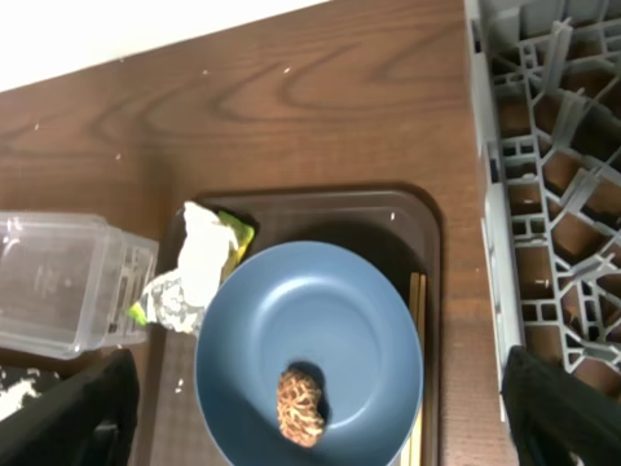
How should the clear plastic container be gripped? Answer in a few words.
Gently, to avoid crushing it
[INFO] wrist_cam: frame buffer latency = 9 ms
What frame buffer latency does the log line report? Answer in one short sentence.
The log reports a frame buffer latency of 9 ms.
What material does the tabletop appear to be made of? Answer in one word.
Wood
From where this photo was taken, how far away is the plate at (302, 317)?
Approx. 15.6 inches.
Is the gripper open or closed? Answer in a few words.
It is open.
